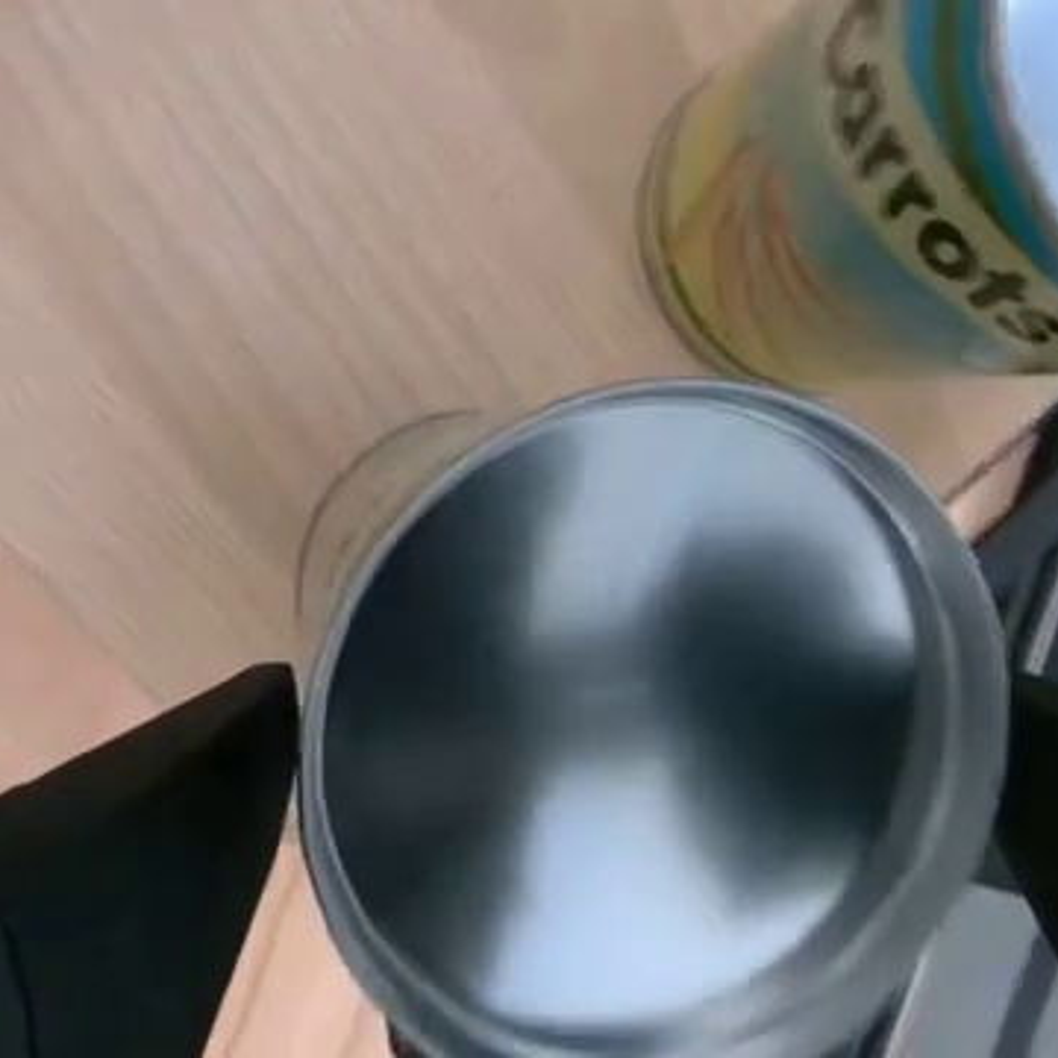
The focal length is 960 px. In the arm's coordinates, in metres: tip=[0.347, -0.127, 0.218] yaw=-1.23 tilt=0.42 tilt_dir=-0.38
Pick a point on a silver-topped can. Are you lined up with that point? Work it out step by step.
Silver-topped can: pixel (633, 706)
Spot straight below the gripper: (642, 698)
Error right in the picture ≈ -0.005 m
Error up in the picture ≈ 0.001 m
Picture right, in the arm's axes = (cos(yaw), sin(yaw)) = (cos(-1.23), sin(-1.23)) = (0.334, -0.942)
Picture up, in the arm's axes = (-sin(yaw), cos(yaw)) = (0.942, 0.334)
Move = error right · picture right + error up · picture up = -0.005 · (0.334, -0.942) + 0.001 · (0.942, 0.334) = (-0.001, 0.005) m
New position = tip + move = (0.347, -0.127) + (-0.001, 0.005) = (0.346, -0.122) m
Length of the move = √((-0.001)² + 0.005²) = 0.005 m
Lined up (within 0.02 m)? 0.005 < 0.02, so yes
